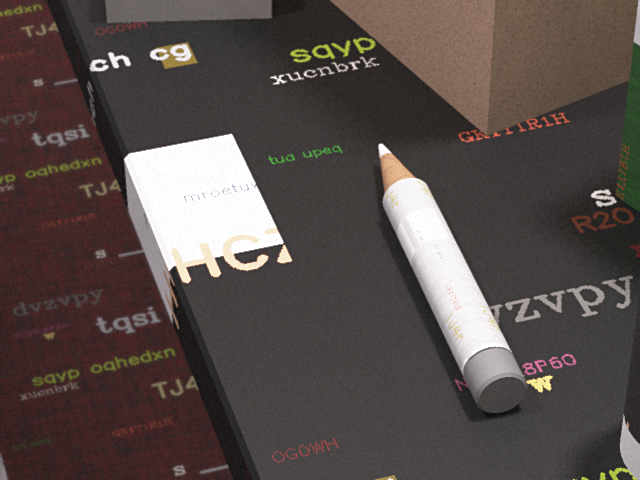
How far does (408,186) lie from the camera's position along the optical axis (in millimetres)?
721

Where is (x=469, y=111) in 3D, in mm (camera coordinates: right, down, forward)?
(59, -50, 779)

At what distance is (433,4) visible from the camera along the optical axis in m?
0.78

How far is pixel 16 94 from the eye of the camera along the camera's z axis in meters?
1.97

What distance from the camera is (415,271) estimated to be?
0.70 metres

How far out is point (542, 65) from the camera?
0.77m

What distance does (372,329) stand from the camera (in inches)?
27.10

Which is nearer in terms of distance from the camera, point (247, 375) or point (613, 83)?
point (247, 375)

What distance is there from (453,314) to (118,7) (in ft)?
0.79

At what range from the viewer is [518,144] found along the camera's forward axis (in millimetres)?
770

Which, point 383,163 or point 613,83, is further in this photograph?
point 613,83

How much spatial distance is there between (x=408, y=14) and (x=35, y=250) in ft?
3.39

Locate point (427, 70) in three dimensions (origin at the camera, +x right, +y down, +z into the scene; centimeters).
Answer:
(4.3, -6.8, 79.7)

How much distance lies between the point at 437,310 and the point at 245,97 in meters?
0.16

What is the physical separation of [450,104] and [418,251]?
11.1cm

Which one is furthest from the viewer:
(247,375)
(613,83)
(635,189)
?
(613,83)

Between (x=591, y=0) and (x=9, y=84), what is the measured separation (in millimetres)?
1286

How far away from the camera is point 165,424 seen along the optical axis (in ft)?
5.29

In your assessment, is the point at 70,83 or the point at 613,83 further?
the point at 70,83

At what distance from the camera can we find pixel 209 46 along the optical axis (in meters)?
0.82

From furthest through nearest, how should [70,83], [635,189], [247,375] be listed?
[70,83] > [635,189] > [247,375]

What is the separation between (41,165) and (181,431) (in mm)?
384

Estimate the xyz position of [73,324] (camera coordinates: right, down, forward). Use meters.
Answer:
(-0.211, 0.072, 1.705)
